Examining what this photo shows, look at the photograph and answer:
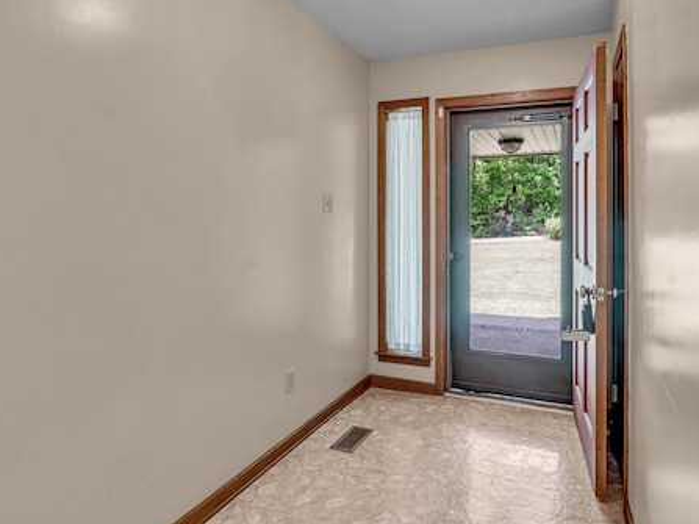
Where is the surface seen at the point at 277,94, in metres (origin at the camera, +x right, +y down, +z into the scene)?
(-0.36, -0.87, 2.53)

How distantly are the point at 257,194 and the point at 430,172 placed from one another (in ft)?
4.57

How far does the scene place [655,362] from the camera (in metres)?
1.27

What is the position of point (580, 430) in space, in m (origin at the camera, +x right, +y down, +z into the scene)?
(1.28, 0.93, 2.57)

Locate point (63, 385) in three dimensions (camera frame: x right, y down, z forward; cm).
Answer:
(-86, 37, 160)

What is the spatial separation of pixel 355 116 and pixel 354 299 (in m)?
1.26

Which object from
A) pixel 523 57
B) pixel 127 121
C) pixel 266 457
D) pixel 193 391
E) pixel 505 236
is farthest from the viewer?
pixel 505 236

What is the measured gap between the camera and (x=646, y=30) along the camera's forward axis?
4.53 ft

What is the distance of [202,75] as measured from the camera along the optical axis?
6.77 ft

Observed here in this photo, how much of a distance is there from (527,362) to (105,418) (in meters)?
2.58

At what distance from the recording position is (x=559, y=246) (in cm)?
333

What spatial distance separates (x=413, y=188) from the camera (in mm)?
3439

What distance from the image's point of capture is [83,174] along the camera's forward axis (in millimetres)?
1625

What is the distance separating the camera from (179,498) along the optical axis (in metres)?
2.02

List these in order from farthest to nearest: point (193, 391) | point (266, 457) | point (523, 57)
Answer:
1. point (523, 57)
2. point (266, 457)
3. point (193, 391)

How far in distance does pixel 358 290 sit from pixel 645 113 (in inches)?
89.7

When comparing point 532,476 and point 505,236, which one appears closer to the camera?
point 532,476

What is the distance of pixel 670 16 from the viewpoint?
1.05 metres

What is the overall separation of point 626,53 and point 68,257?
2.19 metres

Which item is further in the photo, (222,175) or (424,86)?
(424,86)

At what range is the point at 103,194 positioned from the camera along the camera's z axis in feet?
5.55

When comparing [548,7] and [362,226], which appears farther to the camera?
[362,226]

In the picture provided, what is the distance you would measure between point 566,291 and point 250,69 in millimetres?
2376
